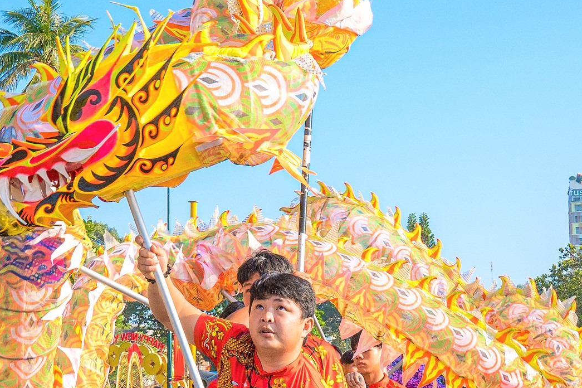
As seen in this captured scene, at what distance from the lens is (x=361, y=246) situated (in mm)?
8803

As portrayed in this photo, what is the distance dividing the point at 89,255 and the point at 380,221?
11.5 ft

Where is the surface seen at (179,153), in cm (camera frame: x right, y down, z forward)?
(-51, -18, 469)

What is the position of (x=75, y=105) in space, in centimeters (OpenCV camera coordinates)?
(-99, -41, 471)

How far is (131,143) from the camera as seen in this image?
4620 millimetres

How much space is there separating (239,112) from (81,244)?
1331 mm

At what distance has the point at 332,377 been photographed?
405cm

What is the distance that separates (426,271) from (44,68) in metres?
4.75

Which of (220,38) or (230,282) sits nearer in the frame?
(220,38)

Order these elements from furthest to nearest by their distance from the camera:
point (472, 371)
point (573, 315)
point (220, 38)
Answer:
point (573, 315) → point (472, 371) → point (220, 38)

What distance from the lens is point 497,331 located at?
25.6ft

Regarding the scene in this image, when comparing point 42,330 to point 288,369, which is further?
point 42,330

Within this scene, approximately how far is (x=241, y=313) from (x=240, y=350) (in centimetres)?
99

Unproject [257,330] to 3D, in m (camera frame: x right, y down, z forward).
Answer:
(-0.12, 0.49, 3.69)

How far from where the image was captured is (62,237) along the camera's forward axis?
5225 millimetres

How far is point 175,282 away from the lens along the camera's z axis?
7.92 meters

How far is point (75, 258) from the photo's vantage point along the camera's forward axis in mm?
5298

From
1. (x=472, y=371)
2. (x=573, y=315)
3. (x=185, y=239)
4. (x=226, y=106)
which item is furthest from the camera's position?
(x=573, y=315)

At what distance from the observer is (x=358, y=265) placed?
7.31m

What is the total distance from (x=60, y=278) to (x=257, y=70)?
1.45 metres

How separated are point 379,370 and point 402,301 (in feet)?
1.66

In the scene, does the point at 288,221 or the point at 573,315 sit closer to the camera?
the point at 288,221

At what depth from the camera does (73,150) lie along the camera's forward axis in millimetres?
4632
